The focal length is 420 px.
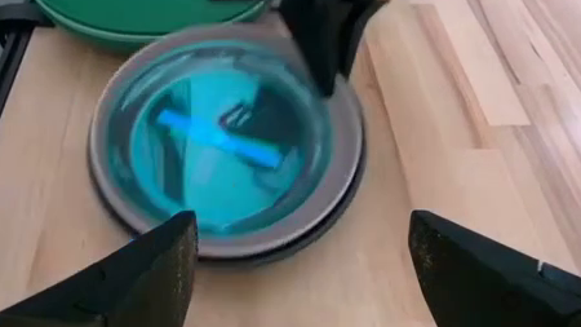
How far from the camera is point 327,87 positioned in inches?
12.11

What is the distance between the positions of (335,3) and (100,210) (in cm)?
22.2

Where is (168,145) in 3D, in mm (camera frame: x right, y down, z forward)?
(-86, -13, 290)

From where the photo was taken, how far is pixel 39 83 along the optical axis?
14.06 inches

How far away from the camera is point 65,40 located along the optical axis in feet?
1.28

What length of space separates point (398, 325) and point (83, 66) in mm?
340

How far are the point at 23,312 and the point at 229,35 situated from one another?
0.934 feet

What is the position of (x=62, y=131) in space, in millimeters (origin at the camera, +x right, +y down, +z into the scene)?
(-187, -27, 333)

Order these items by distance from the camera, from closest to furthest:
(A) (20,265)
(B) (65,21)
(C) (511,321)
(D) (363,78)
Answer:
(C) (511,321) < (A) (20,265) < (B) (65,21) < (D) (363,78)

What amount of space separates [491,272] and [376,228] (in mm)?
243

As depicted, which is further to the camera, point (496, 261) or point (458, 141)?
point (458, 141)

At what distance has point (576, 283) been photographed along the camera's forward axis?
0.07 m

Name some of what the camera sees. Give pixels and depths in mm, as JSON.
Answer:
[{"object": "cyan plate", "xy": [216, 151], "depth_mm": 293}]

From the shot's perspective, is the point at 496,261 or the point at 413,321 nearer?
the point at 496,261

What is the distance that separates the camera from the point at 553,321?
0.06 metres

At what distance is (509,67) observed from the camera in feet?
1.42

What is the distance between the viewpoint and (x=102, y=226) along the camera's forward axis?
11.49 inches

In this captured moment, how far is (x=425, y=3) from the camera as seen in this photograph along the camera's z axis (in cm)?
47.8
